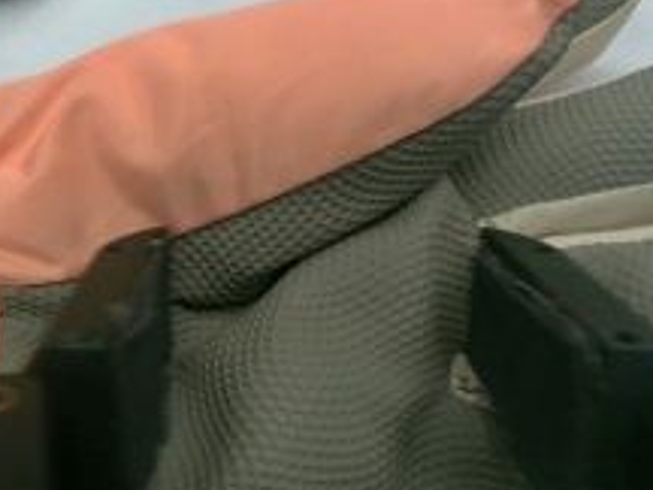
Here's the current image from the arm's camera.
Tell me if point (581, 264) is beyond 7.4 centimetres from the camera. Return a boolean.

true

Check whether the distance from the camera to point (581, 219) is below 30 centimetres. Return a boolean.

true

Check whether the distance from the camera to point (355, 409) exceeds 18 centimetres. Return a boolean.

false

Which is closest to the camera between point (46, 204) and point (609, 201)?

point (46, 204)

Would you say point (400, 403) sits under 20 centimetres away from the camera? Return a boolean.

true

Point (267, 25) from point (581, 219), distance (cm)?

roughly 6.2 centimetres

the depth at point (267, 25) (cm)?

roughly 9.5 centimetres

